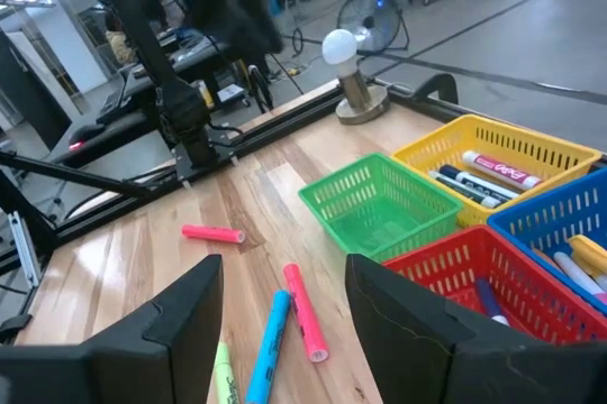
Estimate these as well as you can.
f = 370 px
Does the green basket at <381, 209> appear on the right-hand side relative to the gripper?
yes
How far are you from the pink marker at <314, 342>? Measure from the fingertips. Answer in cm.
Estimated at 24.0 cm.
Find the left/right offset of the blue marker at <260, 387> relative to the tips of the gripper. Answer in cm.
Close to 0.2 cm to the left.
The blue basket at <564, 213> within 70 cm of the fingers' ends?
yes
How far are the fingers' ends from the yellow basket at <542, 155>? Answer in cm.
38.0 cm in a straight line.
The blue marker at <260, 387> relative to the end effector axis, up/down, as seen from the wrist camera? Answer in cm.
Move 19.9 cm down.
